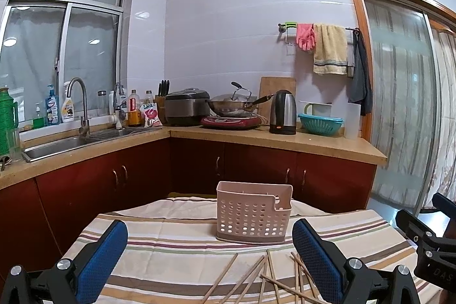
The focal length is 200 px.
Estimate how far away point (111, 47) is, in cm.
138.5
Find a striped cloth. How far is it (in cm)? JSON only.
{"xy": [173, 257], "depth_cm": 44.3}
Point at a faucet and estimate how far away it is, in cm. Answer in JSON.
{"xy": [85, 123], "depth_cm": 106.8}
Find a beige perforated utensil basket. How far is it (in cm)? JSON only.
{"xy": [252, 211], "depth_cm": 45.8}
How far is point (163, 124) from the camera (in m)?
1.385
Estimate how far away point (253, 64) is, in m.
1.337
